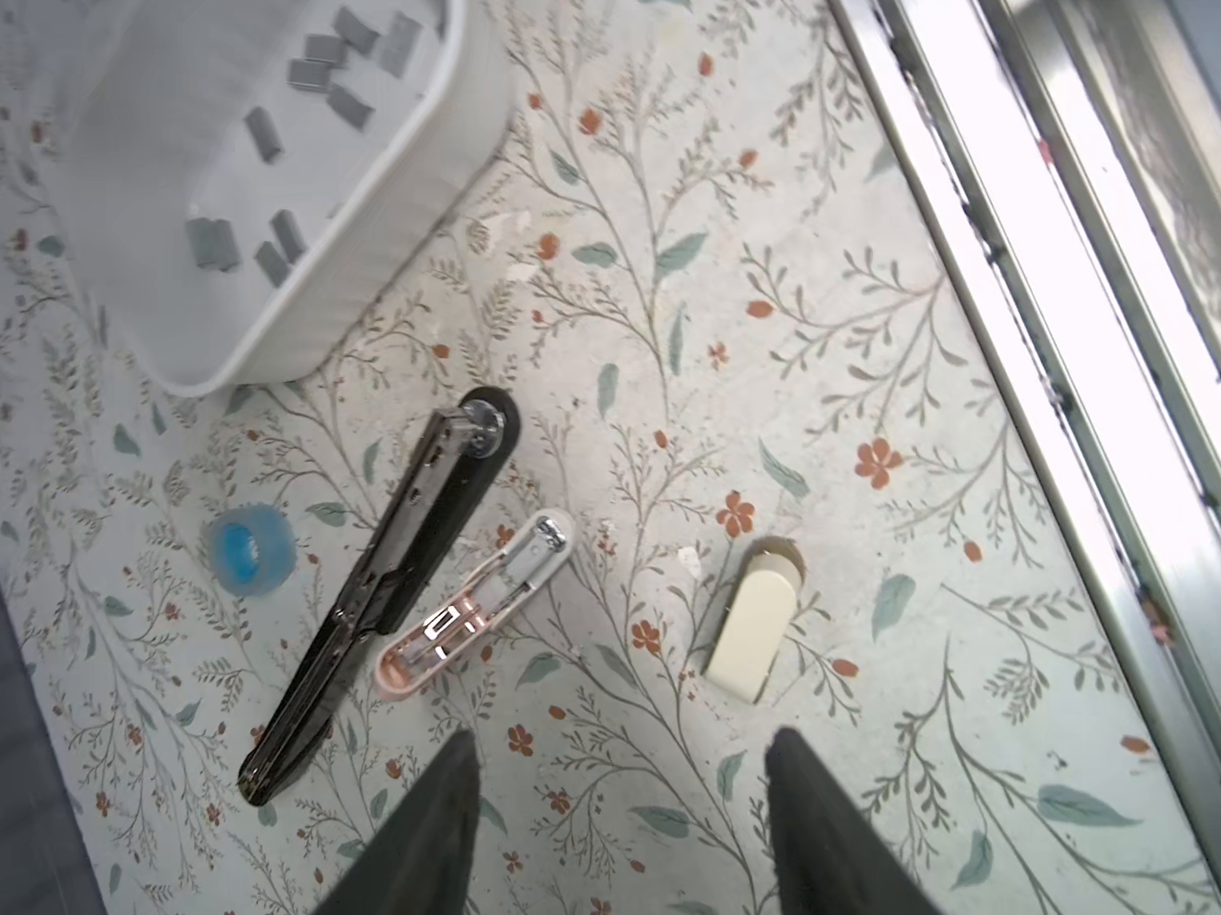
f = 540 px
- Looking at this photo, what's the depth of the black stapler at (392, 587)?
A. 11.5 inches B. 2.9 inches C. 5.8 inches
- A. 11.5 inches
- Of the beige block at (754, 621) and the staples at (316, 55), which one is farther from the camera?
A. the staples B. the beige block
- A. the staples
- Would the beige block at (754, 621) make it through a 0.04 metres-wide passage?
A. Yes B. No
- A. Yes
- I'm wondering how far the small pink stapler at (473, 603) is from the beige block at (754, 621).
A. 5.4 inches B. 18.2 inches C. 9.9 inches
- A. 5.4 inches
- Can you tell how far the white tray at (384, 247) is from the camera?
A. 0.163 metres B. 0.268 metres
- B. 0.268 metres
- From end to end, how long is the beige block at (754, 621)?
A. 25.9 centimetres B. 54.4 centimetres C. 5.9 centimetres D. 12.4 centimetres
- C. 5.9 centimetres
